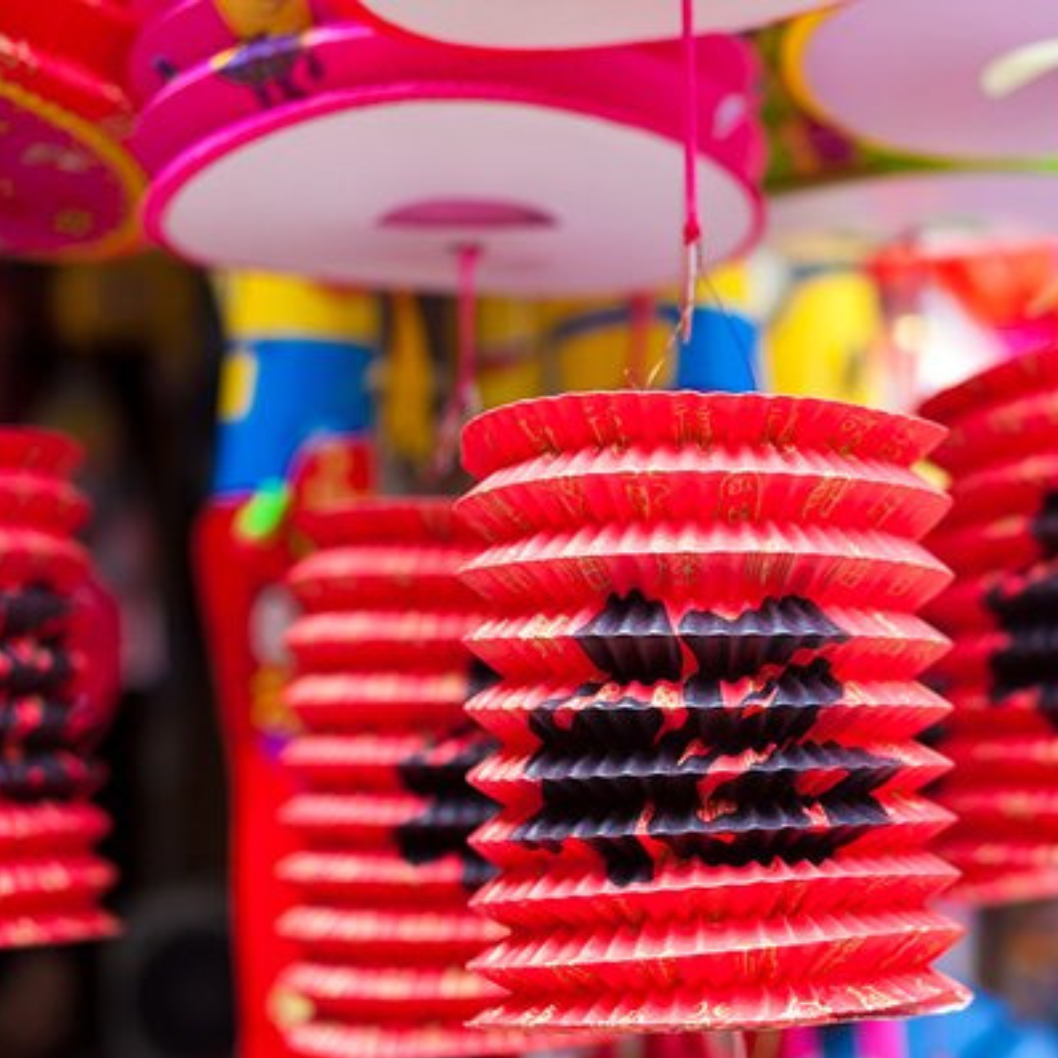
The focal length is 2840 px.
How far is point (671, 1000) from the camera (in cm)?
85.4
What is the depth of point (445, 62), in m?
0.949
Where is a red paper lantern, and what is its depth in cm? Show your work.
Position in the image: (705, 711)
Opposite edges: (684, 392), (732, 1024)
Apparent size = √((732 − 684)² + (1024 − 392)²) = 634 px
True size ≈ 19.5 cm
Distance = focal length × true size ÷ apparent size = 2840 × 19.5 ÷ 634 = 87.4 cm
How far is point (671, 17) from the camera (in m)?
0.940
